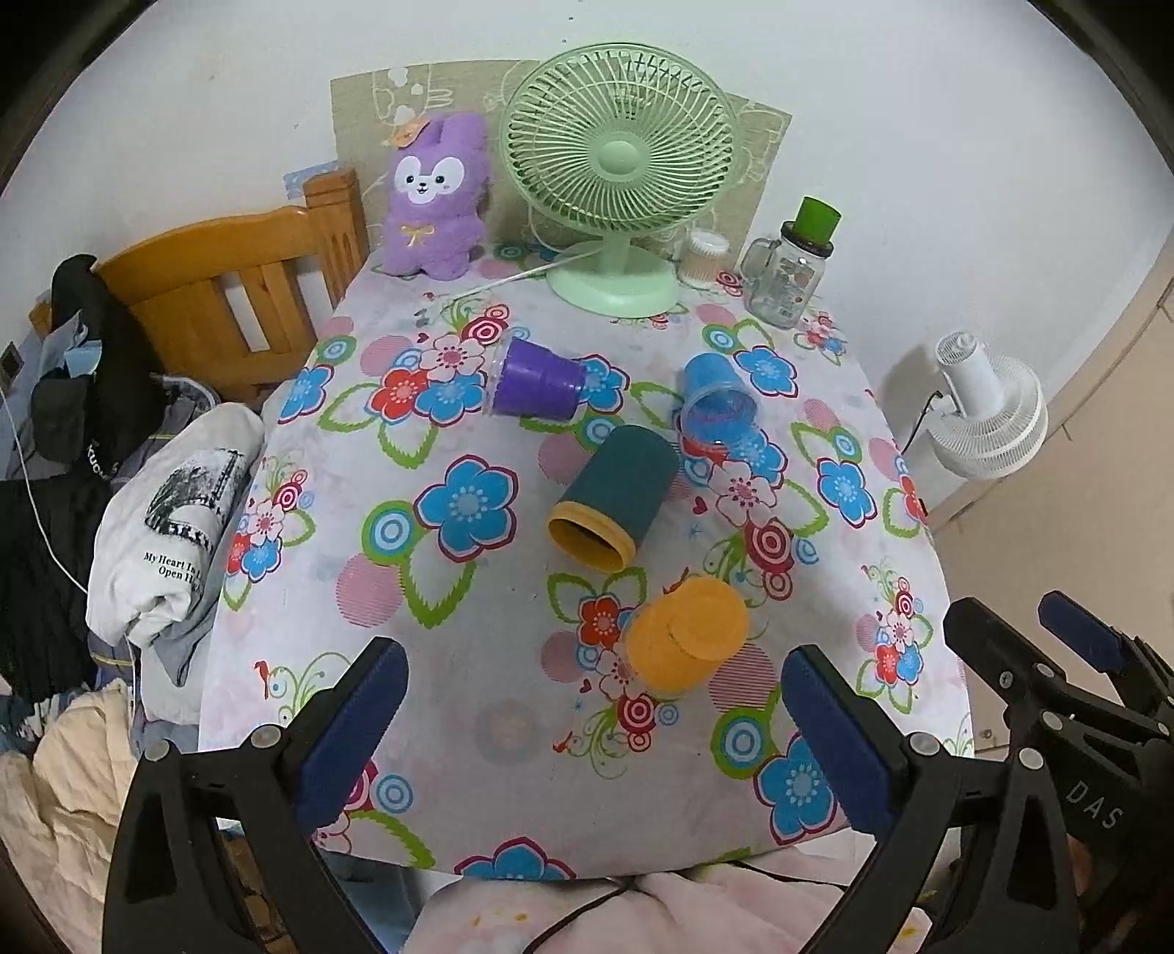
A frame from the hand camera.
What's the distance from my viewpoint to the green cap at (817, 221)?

41.4 cm.

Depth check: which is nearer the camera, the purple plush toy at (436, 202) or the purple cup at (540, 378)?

The purple cup.

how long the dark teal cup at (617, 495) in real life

11.7 cm.

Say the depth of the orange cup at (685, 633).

24.7 cm.

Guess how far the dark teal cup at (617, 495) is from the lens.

31.8 cm.

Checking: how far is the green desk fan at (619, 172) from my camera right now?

31.3 cm.

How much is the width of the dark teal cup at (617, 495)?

6.5 cm.

